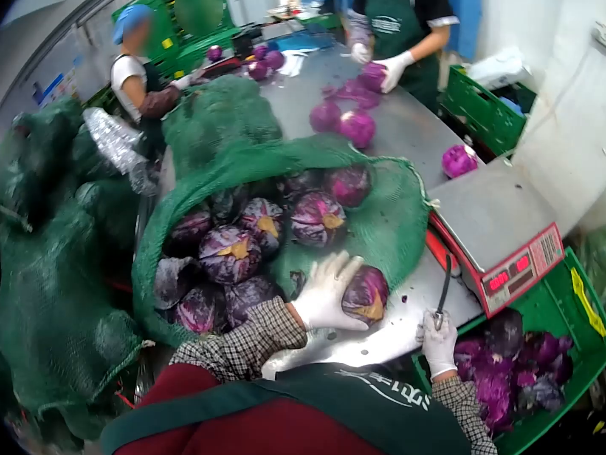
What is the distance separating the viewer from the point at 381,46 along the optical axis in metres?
0.957

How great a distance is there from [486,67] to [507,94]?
1.133ft

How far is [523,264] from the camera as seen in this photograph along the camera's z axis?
0.410 metres

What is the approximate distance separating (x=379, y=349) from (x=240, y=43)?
6.494 ft

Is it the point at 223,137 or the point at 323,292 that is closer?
the point at 323,292

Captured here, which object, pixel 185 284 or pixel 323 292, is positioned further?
pixel 185 284

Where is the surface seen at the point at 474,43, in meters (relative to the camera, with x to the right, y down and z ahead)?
(1.105, -1.272, 1.144)

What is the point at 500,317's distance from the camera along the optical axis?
0.490 meters

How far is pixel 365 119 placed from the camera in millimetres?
708

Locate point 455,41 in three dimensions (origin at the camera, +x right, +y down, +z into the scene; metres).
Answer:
(1.044, -1.367, 1.285)

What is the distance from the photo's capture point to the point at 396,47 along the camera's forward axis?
0.913 metres

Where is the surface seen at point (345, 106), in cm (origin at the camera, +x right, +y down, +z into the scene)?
(14.3, -43.6, 86.1)

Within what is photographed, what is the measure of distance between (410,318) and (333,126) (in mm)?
581

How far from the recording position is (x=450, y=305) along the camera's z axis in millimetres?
477

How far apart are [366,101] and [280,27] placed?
1082 millimetres

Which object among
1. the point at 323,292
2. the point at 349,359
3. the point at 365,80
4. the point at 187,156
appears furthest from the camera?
the point at 365,80

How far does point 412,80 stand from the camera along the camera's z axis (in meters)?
0.951

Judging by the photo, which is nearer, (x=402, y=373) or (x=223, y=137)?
(x=402, y=373)

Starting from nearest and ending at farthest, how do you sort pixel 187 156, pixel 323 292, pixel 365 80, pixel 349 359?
1. pixel 323 292
2. pixel 349 359
3. pixel 187 156
4. pixel 365 80

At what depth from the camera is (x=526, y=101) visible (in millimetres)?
885

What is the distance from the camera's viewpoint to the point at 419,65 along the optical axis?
3.089ft

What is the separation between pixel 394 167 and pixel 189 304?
511 mm

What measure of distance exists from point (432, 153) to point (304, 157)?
77.3 centimetres
